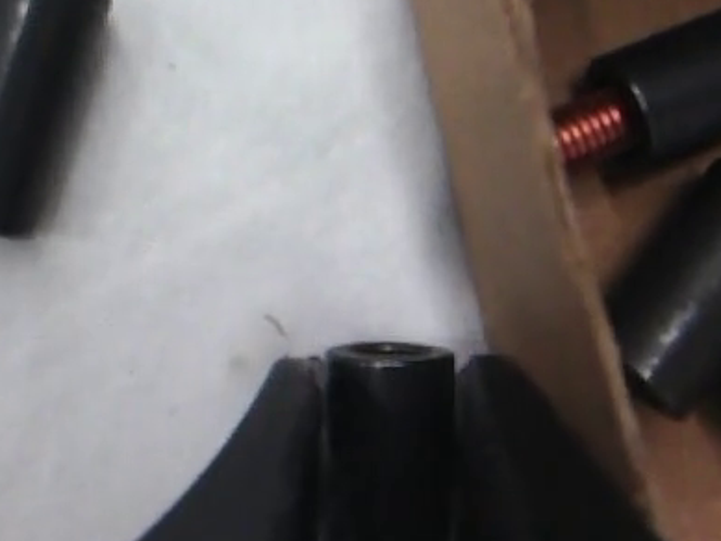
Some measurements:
The cardboard box @ (501,134) lies at a distance from the sleeve @ (390,491) of about 0.043m.
Out of the sleeve @ (390,491) and the spot at pixel (695,506), closest to the camera is the sleeve @ (390,491).
Given the cardboard box @ (501,134) and the spot at pixel (718,364), the farther one from the lens is the spot at pixel (718,364).
Seen from the camera, the spot at pixel (642,117) lies at a depth of 0.116m.
Measured point to point, the spot at pixel (642,117) and the spot at pixel (202,210) are 0.060m apart.
From the lens, the spot at pixel (310,377) is about 0.109m away.
Taking depth into account, the spot at pixel (695,506) and the spot at pixel (310,377) are 0.066m apart.
Between the spot at pixel (351,262) and the spot at pixel (536,421), the one that comes first in depth is the spot at pixel (536,421).
